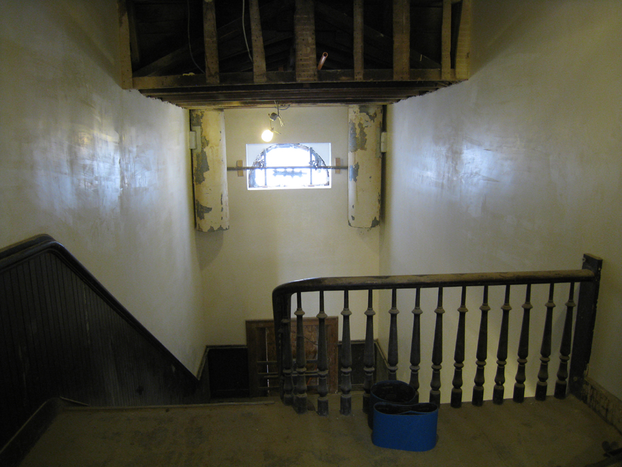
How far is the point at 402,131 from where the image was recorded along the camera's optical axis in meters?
4.40

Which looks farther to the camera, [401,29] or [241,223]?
[241,223]

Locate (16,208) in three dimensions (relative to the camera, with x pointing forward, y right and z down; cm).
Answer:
(172, -120, -10)

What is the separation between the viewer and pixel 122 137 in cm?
285

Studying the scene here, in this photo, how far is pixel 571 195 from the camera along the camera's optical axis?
1.91 meters

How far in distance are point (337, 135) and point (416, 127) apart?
4.70ft

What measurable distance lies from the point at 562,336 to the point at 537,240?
48cm

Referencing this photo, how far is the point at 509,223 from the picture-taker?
2414mm

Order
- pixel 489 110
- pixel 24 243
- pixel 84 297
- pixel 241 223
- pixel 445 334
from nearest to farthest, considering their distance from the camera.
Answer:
1. pixel 24 243
2. pixel 84 297
3. pixel 489 110
4. pixel 445 334
5. pixel 241 223

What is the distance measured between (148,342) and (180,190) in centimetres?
190

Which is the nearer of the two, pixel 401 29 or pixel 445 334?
pixel 401 29

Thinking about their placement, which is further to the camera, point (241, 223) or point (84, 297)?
point (241, 223)

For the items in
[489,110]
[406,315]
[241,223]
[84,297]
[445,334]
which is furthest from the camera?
[241,223]

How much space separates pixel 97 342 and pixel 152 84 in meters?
1.73

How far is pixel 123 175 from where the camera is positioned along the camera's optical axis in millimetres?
2842

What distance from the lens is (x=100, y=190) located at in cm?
249

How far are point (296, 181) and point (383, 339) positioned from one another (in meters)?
2.34

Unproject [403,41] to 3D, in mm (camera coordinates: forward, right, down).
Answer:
(2820, 620, -1283)

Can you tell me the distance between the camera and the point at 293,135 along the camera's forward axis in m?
5.19

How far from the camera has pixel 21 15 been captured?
1.78 metres

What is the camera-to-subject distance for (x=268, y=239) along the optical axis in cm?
541

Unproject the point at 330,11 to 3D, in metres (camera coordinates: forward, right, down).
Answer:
(2.80, 0.13, -1.47)

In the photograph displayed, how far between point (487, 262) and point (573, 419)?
1071 mm
